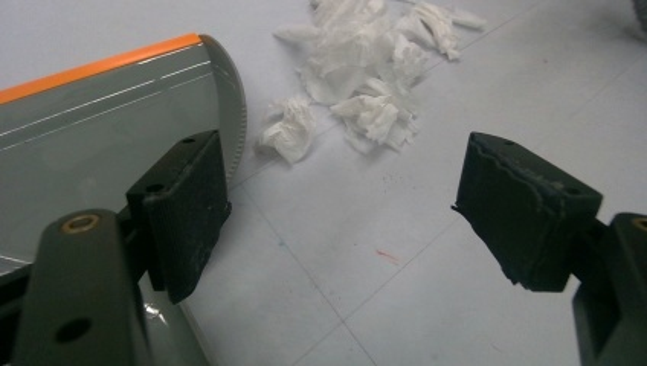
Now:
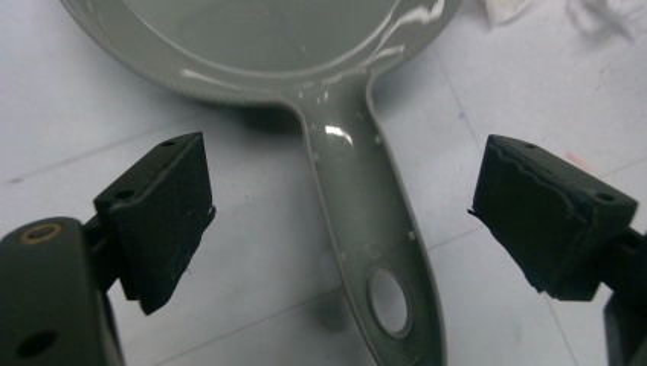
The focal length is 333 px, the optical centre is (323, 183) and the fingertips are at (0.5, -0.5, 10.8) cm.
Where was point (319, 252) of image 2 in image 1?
out of view
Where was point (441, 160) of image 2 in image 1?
[271, 289]
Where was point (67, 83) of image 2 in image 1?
out of view
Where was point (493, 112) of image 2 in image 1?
[307, 233]
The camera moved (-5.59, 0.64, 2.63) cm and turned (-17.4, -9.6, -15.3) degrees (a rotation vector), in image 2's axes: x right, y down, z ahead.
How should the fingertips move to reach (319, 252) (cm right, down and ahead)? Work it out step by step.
Same point in image 1: out of view, so can't triangulate
Depth by eye ≈ 14.0 cm
Right of the camera = (x − centre x) × depth / focal length = (319 − 323) × 14.0 / 333 = -0.2 cm
Down from the camera = (y − centre y) × depth / focal length = (252 − 183) × 14.0 / 333 = 2.9 cm
Offset = (right, down, depth) − fingertips = (-0.2, 2.9, 14.0) − (0.5, -0.5, 10.8) = (-0.7, 3.4, 3.2) cm
Between the fingers? no
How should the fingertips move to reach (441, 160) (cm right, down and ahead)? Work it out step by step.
Same point in image 1: (271, 289)
Lens distortion: small
Without the rotation = (271, 289) rotated by (17.4, 9.6, 15.3) degrees = (316, 176)
Parallax in x = 316 − 441 = -125 px
Pixels from centre = 316 − 323 = -7 px
Depth = (focal length × move right − pixels from centre × move ahead) / parallax = (333 × (-5.59) − (-7) × 2.63) / (-125) = (-1861.47 − (-18.41)) / (-125) = -1843.06 / (-125) = 14.7 cm
Right of the camera = (x − centre x) × depth / focal length = (441 − 323) × 14.7 / 333 = 5.2 cm
Down from the camera = (y − centre y) × depth / focal length = (160 − 183) × 14.7 / 333 = -1.0 cm
Offset = (right, down, depth) − fingertips = (5.2, -1.0, 14.7) − (0.5, -0.5, 10.8) = (4.7, -0.5, 3.9) cm
Between the fingers? no
